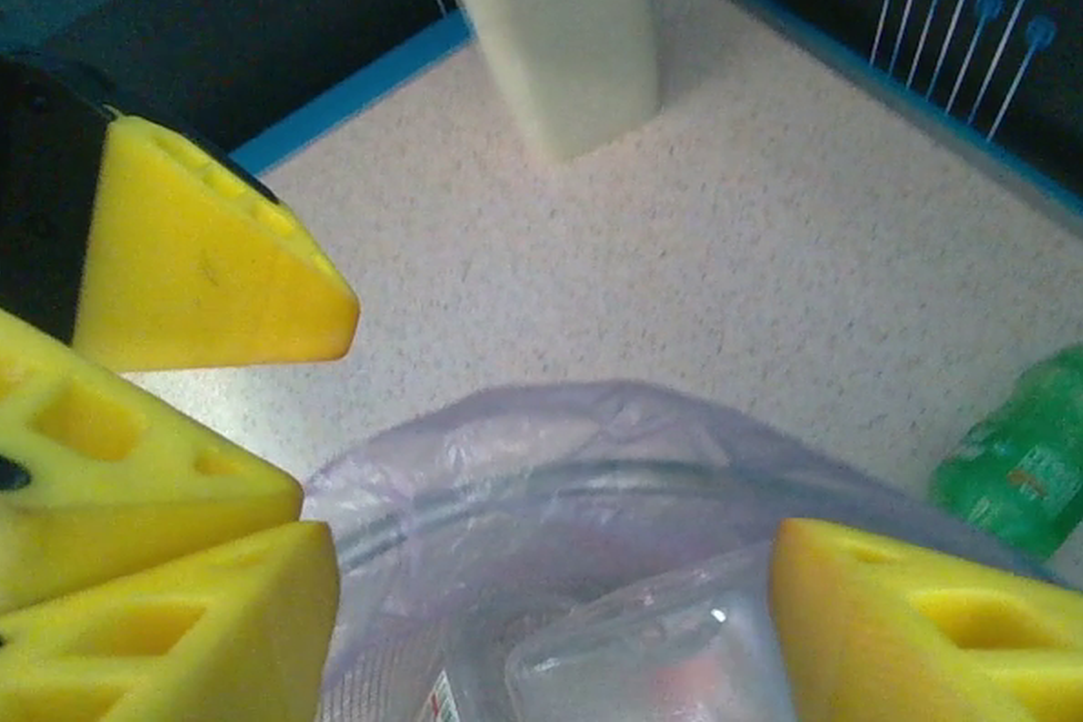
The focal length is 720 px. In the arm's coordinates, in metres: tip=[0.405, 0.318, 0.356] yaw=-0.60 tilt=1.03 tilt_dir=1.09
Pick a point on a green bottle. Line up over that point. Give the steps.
Green bottle: at (1027, 474)
Where the gripper would land: (680, 688)
Error right in the image: about 0.176 m
Error up in the image: about 0.083 m
Image right, in the arm's axes = (cos(yaw), sin(yaw)) = (cos(-0.60), sin(-0.60)) = (0.825, -0.565)
Image up, in the arm's axes = (-sin(yaw), cos(yaw)) = (0.565, 0.825)
Move = error right * image right + error up * image up = 0.176 * (0.825, -0.565) + 0.083 * (0.565, 0.825) = (0.192, -0.031) m
Target = tip + move = (0.405, 0.318) + (0.192, -0.031) = (0.597, 0.287) m
Length of the move = sqrt(0.192^2 + (-0.031)^2) = 0.194 m
Lined up before moving (within 0.02 m)? 0.194 >= 0.02, so no
